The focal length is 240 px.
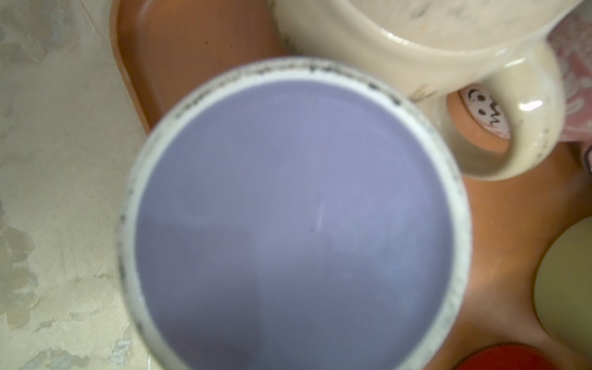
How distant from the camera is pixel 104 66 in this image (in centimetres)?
12.1

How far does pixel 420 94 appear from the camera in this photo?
82 millimetres

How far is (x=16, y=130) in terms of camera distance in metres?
0.120

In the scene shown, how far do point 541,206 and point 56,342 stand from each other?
0.296 metres

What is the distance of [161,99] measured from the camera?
123 mm

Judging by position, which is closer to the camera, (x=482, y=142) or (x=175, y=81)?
(x=175, y=81)

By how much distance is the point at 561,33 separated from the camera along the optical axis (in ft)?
0.292

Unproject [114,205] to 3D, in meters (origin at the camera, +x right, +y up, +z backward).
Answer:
(-0.103, -0.011, -0.130)

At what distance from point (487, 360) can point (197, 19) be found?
242 millimetres

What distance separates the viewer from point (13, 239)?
0.127 meters

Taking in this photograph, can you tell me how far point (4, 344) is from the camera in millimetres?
133

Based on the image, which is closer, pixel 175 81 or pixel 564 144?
pixel 175 81

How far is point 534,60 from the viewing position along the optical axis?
0.235 ft

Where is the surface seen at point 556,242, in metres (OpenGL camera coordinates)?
(0.150, -0.031, -0.154)

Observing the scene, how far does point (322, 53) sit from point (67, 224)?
0.159 m

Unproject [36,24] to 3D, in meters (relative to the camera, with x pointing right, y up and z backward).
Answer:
(-0.133, 0.077, -0.116)

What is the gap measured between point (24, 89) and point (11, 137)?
26 mm

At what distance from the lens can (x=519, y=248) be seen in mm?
154

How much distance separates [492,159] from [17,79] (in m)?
0.227

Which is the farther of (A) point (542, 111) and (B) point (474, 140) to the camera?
(B) point (474, 140)

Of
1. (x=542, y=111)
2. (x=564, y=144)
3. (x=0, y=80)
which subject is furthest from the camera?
(x=564, y=144)

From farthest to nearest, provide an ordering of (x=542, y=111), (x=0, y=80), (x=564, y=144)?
1. (x=564, y=144)
2. (x=0, y=80)
3. (x=542, y=111)

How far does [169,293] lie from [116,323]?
0.133 meters
